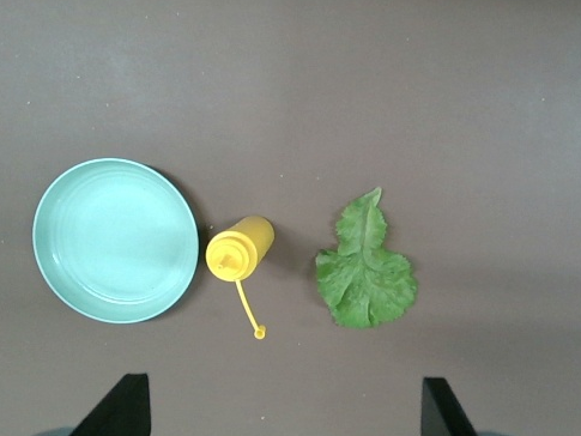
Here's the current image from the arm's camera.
Checking: how far is the spot at pixel x=286, y=43 from my camera right now?
A: 112.5 cm
B: 237.1 cm
C: 53.4 cm
C: 53.4 cm

What's the 3D distance the spot at pixel x=139, y=391 to the spot at pixel x=411, y=371?
A: 92.5 cm
B: 49.3 cm
B: 49.3 cm

Looking at this photo, would you say the spot at pixel x=411, y=371 is nearer to the camera than the spot at pixel x=139, y=391?
A: Yes
B: No
B: No

the depth at the spot at pixel x=225, y=22?
A: 112.2 cm
B: 53.7 cm
B: 53.7 cm

What's the z-distance of the spot at pixel x=272, y=343 from the camera?
A: 248.1 cm
B: 58.5 cm
C: 120.5 cm
D: 510.9 cm
B: 58.5 cm

Please report the distance between the lens and the spot at pixel x=72, y=187.
A: 29.3 cm
B: 56.5 cm
B: 56.5 cm

Please tell me the depth of the spot at pixel x=157, y=413 as seen from the camera.
A: 97.6 cm
B: 61.2 cm
C: 24.0 cm
D: 38.4 cm
B: 61.2 cm

How far apart, point to point, are the spot at pixel x=157, y=413 and the spot at pixel x=286, y=43?
A: 49.2 cm
B: 98.4 cm
A: 49.2 cm

